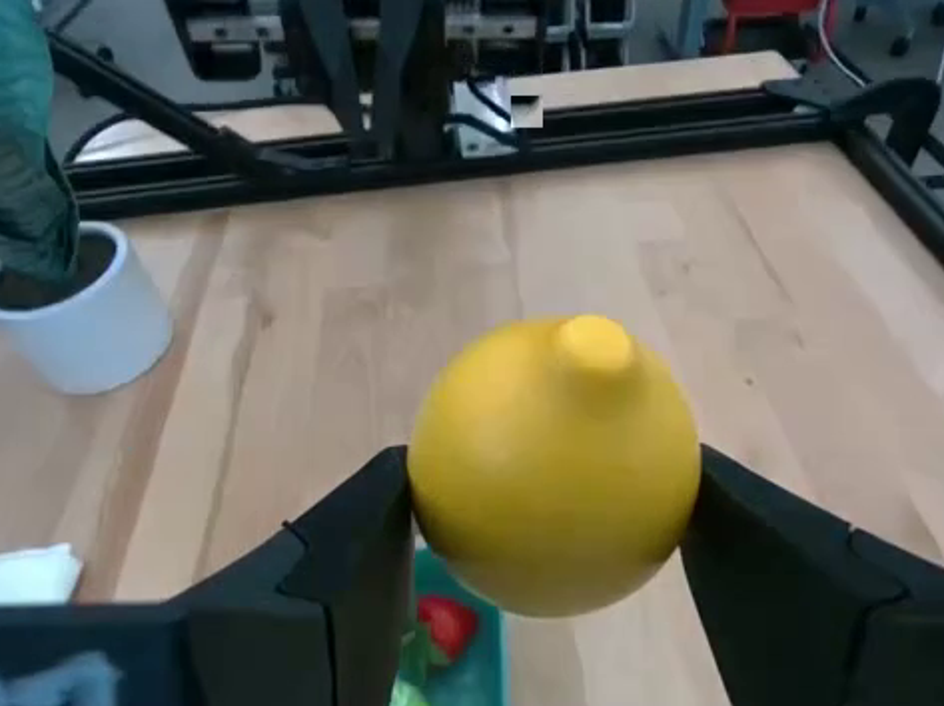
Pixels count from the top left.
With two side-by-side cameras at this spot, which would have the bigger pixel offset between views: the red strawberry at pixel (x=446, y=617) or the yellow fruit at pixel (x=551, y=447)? the yellow fruit
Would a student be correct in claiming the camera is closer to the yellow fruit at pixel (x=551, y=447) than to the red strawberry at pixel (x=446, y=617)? yes
